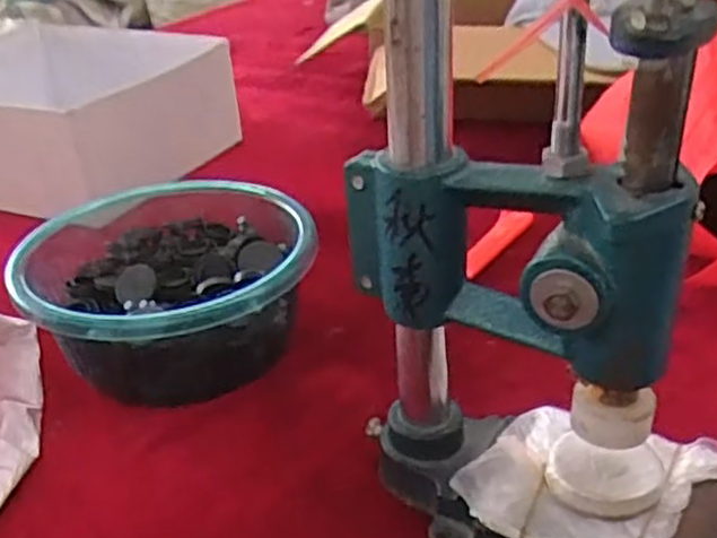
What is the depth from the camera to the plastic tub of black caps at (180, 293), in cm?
58.8
